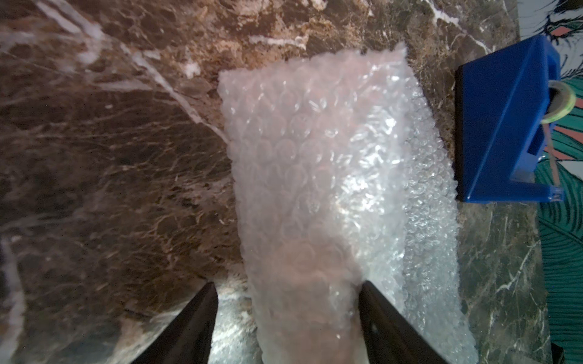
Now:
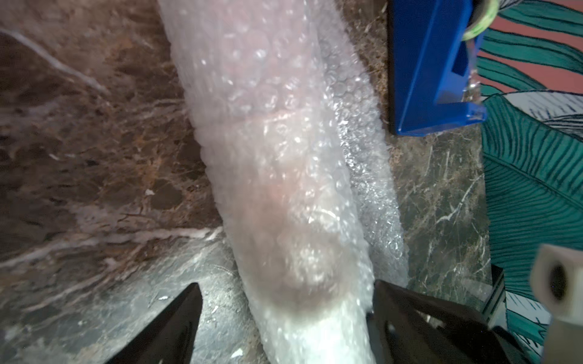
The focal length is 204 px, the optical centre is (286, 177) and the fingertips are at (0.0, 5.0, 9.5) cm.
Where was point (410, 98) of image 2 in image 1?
[481, 171]
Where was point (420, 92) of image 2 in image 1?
[492, 167]
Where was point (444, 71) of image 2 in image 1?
[521, 152]
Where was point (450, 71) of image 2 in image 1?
[526, 152]
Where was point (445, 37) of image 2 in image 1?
[522, 123]
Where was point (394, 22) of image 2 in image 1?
[463, 99]
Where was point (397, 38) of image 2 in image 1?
[468, 114]
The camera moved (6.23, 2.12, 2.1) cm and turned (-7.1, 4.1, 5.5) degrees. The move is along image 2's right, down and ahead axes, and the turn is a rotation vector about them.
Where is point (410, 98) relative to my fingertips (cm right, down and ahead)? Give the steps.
Match in image 1: (481, 171)
Lens distortion: small
Without the rotation = (481, 171) rotated by (7.1, -4.1, -5.5) degrees = (455, 129)
Parallax in x = 455 - 410 = 45 px
Pixels from centre = 455 - 286 = 169 px
Depth = (focal length * move right - pixels from centre * move ahead) / parallax = (204 * 6.23 - 169 * 2.1) / 45 = (1270.92 - 354.9) / 45 = 916.02 / 45 = 20.4 cm
Right of the camera ~ 12.4 cm
Down from the camera ~ -7.3 cm
Offset = (right, down, depth) - fingertips = (12.4, -7.3, 20.4) - (0.0, 5.0, 9.5) = (12.4, -12.3, 10.9) cm
Would closing now pinch that exact spot? no
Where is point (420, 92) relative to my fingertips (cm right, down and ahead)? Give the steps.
Match in image 1: (492, 167)
Lens distortion: small
Without the rotation = (492, 167) rotated by (7.1, -4.1, -5.5) degrees = (465, 125)
Parallax in x = 465 - 420 = 45 px
Pixels from centre = 465 - 286 = 179 px
Depth = (focal length * move right - pixels from centre * move ahead) / parallax = (204 * 6.23 - 179 * 2.1) / 45 = (1270.92 - 375.9) / 45 = 895.02 / 45 = 19.9 cm
Right of the camera ~ 13.1 cm
Down from the camera ~ -7.8 cm
Offset = (right, down, depth) - fingertips = (13.1, -7.8, 19.9) - (0.0, 5.0, 9.5) = (13.1, -12.8, 10.4) cm
Would closing now pinch that exact spot? no
